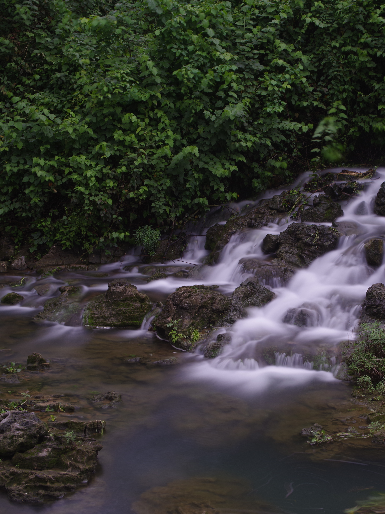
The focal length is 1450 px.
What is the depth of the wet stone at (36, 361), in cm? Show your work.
Edge pixels: (26, 366), (50, 366)
Actual size ≈ 19.6 cm
Size in the image = 50 - 26 = 24 px
Distance from the camera = focal length × actual size / size in the image = 1450 × 19.6 / 24 = 1184.2 cm
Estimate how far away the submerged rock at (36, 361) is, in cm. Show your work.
Edge pixels: (26, 365), (49, 365)
Actual size ≈ 19.4 cm
Size in the image = 49 - 26 = 23 px
Distance from the camera = focal length × actual size / size in the image = 1450 × 19.4 / 23 = 1223.0 cm
